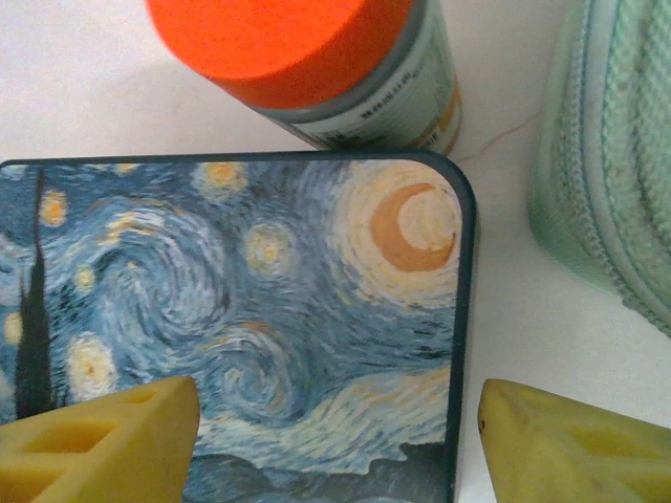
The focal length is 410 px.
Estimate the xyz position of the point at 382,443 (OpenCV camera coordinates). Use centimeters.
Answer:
(1.1, 4.5, 9.6)

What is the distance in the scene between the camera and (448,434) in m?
0.092

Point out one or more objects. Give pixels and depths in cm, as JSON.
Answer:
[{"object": "mint-green pouch", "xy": [619, 157], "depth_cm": 6.6}]

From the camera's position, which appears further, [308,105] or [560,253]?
[560,253]

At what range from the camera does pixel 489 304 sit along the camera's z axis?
156mm

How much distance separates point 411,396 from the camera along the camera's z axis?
0.094 meters

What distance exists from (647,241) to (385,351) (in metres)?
0.055

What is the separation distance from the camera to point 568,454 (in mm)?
62

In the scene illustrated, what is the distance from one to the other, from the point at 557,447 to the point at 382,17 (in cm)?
7.4

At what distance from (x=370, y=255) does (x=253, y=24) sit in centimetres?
5.3

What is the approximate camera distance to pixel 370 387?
98 mm

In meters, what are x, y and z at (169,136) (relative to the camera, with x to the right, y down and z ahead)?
(-0.086, -0.060, 0.214)

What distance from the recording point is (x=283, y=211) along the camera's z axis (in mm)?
104

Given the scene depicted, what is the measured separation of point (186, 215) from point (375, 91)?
64mm

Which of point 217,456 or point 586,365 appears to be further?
point 586,365

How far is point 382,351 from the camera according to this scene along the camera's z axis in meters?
0.097

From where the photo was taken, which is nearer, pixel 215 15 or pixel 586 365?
pixel 215 15

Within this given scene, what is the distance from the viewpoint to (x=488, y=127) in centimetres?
15.5
